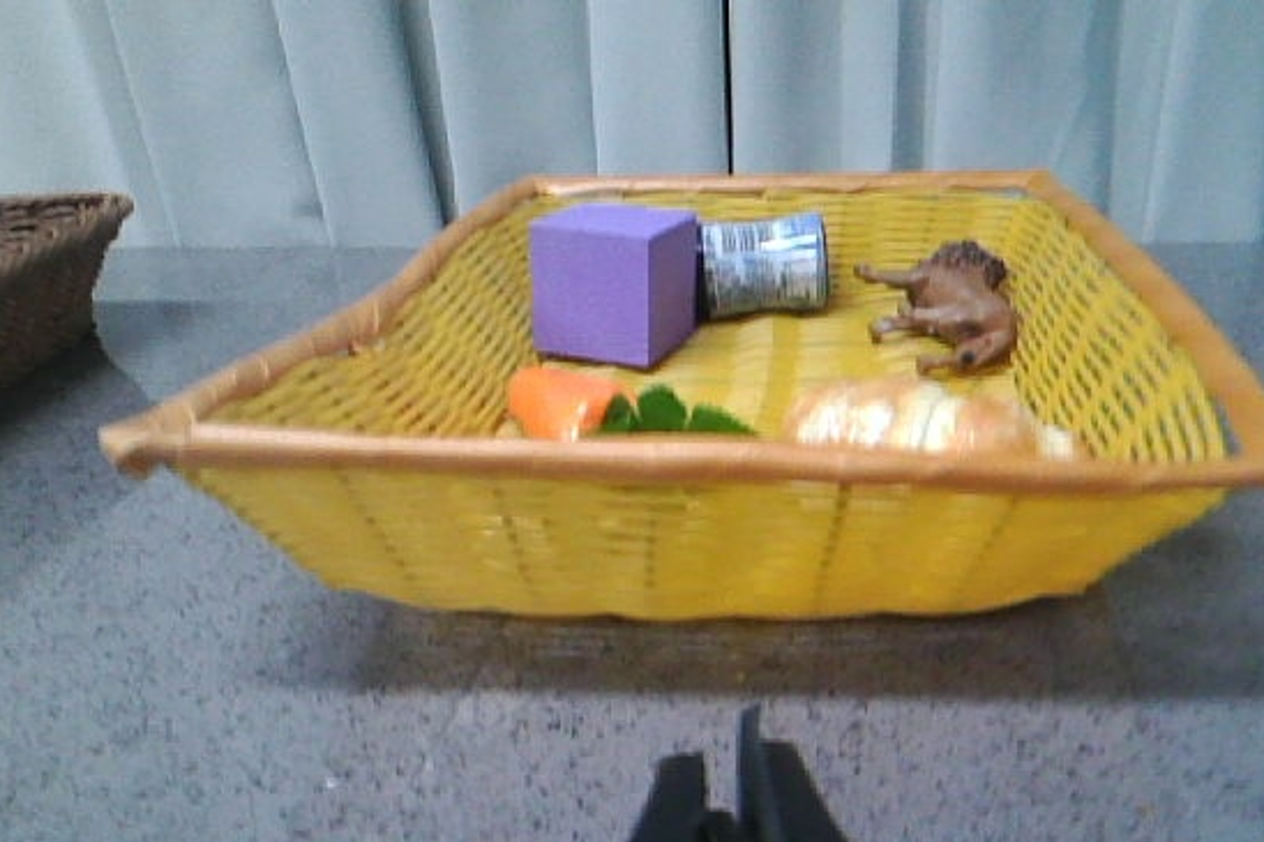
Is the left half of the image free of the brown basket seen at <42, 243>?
No.
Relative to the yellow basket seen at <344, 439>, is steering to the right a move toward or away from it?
Away from.
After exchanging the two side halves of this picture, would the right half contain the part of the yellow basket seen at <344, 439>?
Yes.
